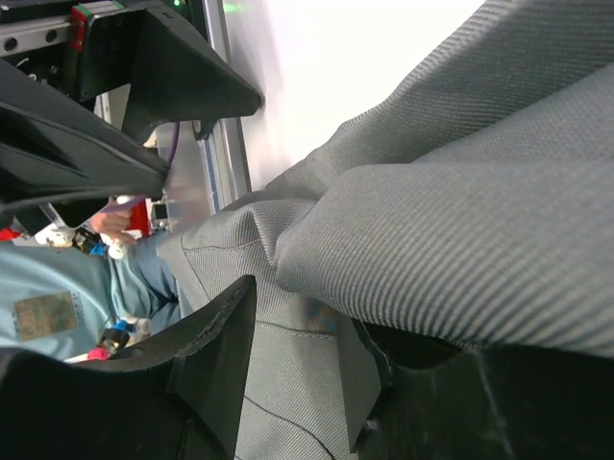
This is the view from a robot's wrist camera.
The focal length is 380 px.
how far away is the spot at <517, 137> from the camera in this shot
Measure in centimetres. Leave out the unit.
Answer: 8.2
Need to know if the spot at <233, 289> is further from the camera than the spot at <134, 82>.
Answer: no
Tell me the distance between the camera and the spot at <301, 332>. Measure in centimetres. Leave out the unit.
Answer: 15.4
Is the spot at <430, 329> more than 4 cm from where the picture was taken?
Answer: yes
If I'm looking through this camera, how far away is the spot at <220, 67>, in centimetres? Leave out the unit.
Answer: 20.5
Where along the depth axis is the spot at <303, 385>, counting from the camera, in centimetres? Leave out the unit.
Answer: 15.3
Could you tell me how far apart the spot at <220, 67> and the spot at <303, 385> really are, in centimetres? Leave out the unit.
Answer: 16.6
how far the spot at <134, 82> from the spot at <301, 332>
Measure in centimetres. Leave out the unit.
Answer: 18.2
